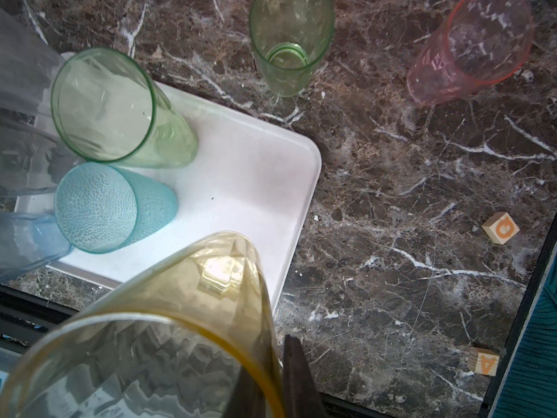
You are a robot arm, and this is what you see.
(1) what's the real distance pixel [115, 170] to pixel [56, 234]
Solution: 17.3 cm
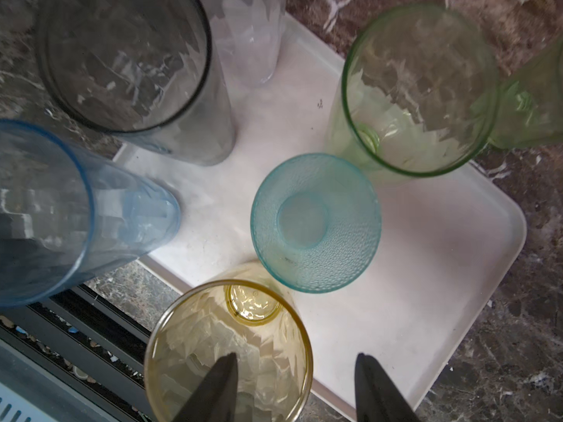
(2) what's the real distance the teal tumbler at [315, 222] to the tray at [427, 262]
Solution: 18.2 cm
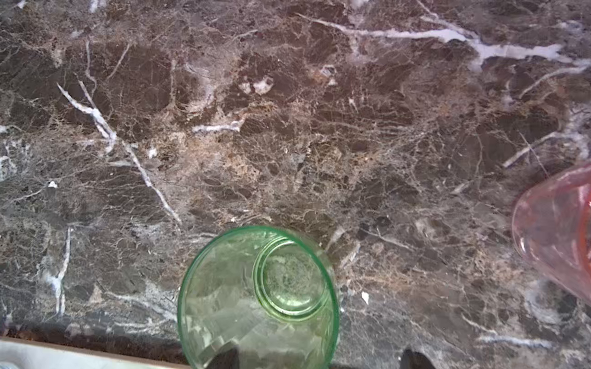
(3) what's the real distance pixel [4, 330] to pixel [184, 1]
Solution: 31.7 cm
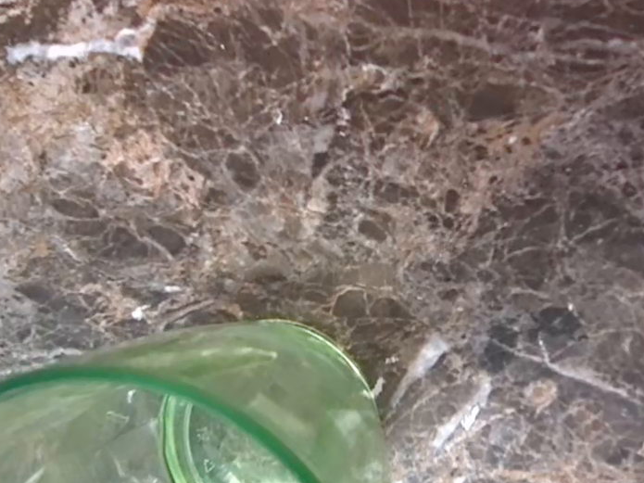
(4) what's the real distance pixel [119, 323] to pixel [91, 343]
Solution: 1.1 cm
